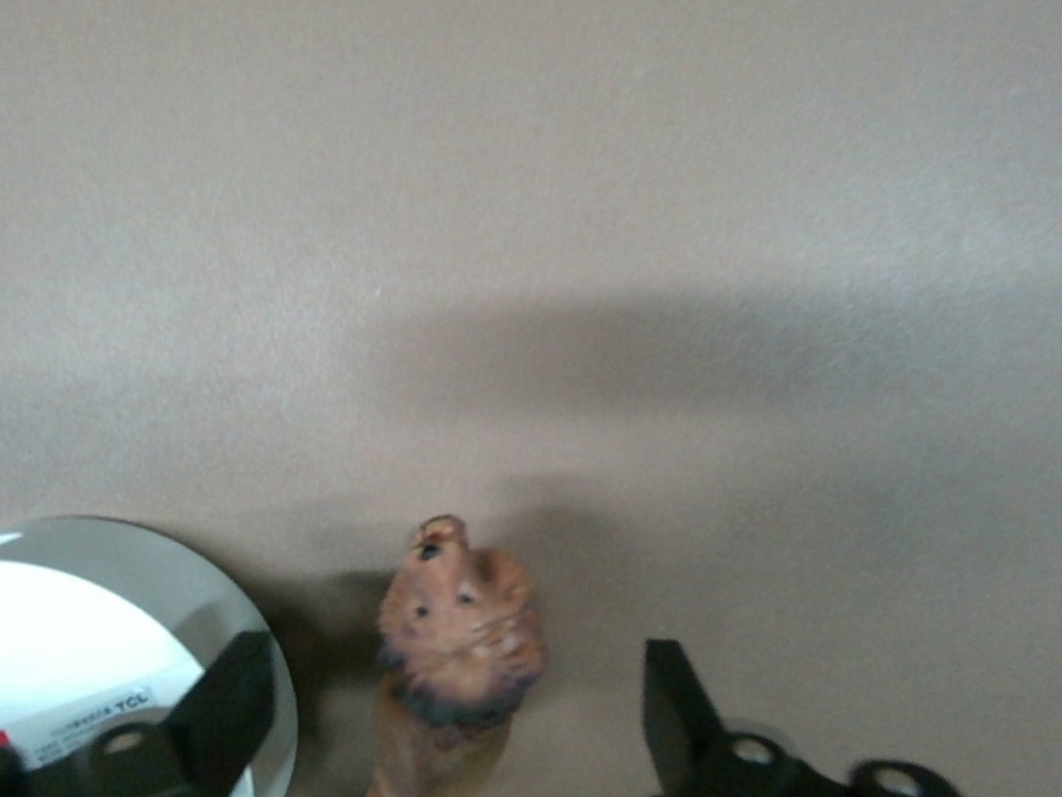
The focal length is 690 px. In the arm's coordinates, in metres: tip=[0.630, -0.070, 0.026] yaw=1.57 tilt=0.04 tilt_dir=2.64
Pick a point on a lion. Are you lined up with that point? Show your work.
Lion: pixel (453, 665)
Going straight down, the gripper lands at: (459, 683)
Offset right in the image: about 0.002 m
Offset up in the image: about 0.024 m
Image right, in the arm's axes = (cos(yaw), sin(yaw)) = (cos(1.57), sin(1.57)) = (0.001, 1.000)
Image up, in the arm's axes = (-sin(yaw), cos(yaw)) = (-1.000, 0.001)
Move = offset right * image right + offset up * image up = 0.002 * (0.001, 1.000) + 0.024 * (-1.000, 0.001) = (-0.024, 0.002) m
Goal = tip + move = (0.630, -0.070) + (-0.024, 0.002) = (0.606, -0.068) m
Length of the move = sqrt((-0.024)^2 + 0.002^2) = 0.024 m
Lined up (within 0.02 m)? 0.024 >= 0.02, so no
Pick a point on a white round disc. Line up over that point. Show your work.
White round disc: pixel (37, 638)
Going straight down, the gripper lands at: (459, 683)
Offset right in the image: about -0.095 m
Offset up in the image: about 0.015 m
Image right, in the arm's axes = (cos(yaw), sin(yaw)) = (cos(1.57), sin(1.57)) = (0.001, 1.000)
Image up, in the arm's axes = (-sin(yaw), cos(yaw)) = (-1.000, 0.001)
Move = offset right * image right + offset up * image up = -0.095 * (0.001, 1.000) + 0.015 * (-1.000, 0.001) = (-0.015, -0.095) m
Goal = tip + move = (0.630, -0.070) + (-0.015, -0.095) = (0.615, -0.165) m
Length of the move = sqrt((-0.015)^2 + (-0.095)^2) = 0.096 m
Lined up to begin with (within 0.02 m)? 0.096 >= 0.02, so no
